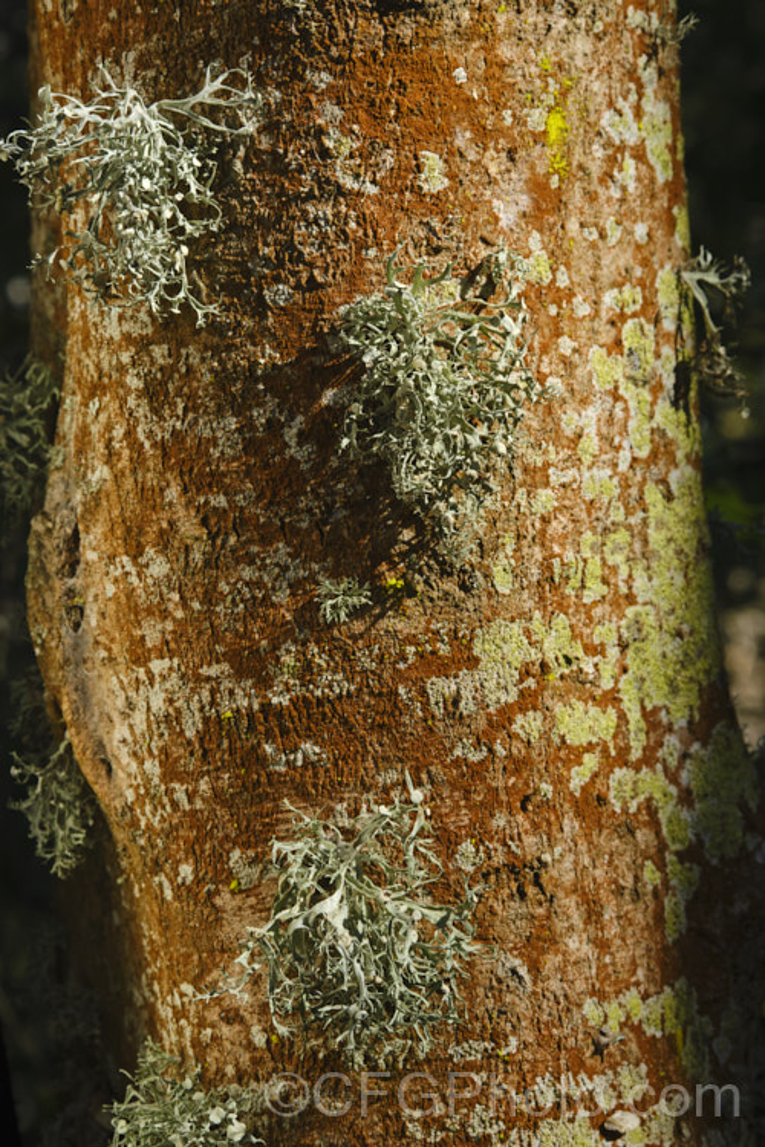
(1) Quick one: depth of point column 655, row 916 (mm)? Tell me briefly.
Solution: 289 millimeters, roughly.
(2) Which of these is closer to the viewer: point column 473, row 146 or the grey fruticose lichen at column 55, row 808? Tell me briefly.
Solution: Looks like point column 473, row 146.
(3) Find the depth of point column 299, row 366. Answer in mm. Tell me briefly.
Solution: I'd estimate 276 millimeters.
(4) Report the depth value at point column 461, row 269. Answer in mm. Tell me briefly.
Solution: The camera is 275 millimeters from point column 461, row 269.
(5) The grey fruticose lichen at column 55, row 808 to point column 461, row 269, how far (mm)? Tell me briefly.
Solution: roughly 171 millimeters
